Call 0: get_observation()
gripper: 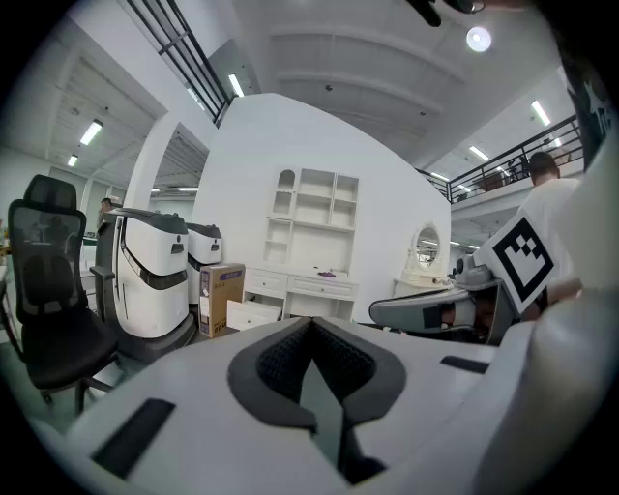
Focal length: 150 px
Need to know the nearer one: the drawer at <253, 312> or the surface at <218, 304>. the drawer at <253, 312>
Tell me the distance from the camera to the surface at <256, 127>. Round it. about 1.8 m
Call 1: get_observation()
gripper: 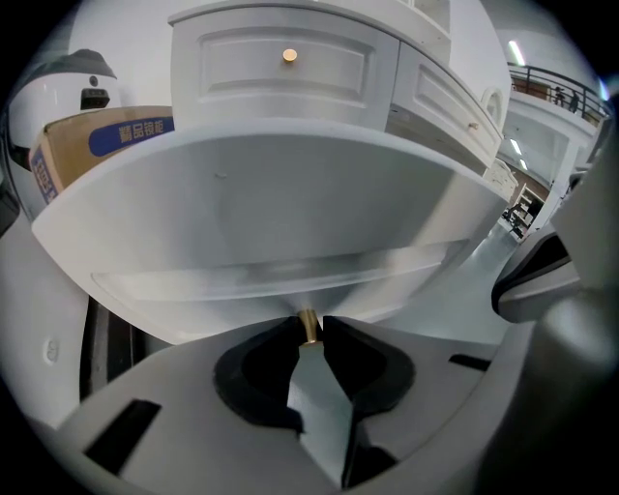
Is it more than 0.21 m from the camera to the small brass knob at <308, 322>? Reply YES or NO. NO
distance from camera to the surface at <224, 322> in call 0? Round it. about 1.3 m
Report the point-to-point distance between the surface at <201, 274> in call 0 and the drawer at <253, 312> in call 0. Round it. about 0.6 m
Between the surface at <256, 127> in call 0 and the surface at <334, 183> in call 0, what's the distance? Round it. about 1.6 m
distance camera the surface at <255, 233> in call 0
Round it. about 1.8 m
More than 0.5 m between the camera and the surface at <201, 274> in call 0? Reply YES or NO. YES
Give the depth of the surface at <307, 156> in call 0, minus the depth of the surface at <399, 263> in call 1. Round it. 1.7 m
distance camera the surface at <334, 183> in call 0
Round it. about 1.5 m
